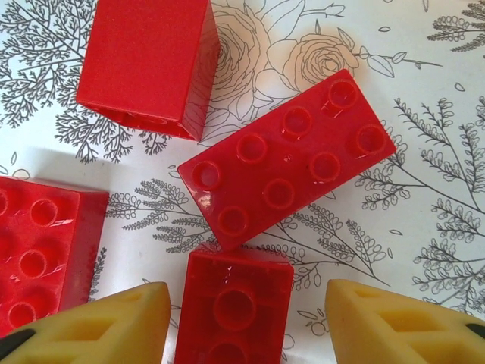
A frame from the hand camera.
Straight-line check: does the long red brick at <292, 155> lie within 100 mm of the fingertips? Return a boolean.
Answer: True
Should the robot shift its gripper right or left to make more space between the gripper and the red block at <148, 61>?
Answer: Right
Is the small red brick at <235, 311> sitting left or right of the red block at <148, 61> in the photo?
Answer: Right
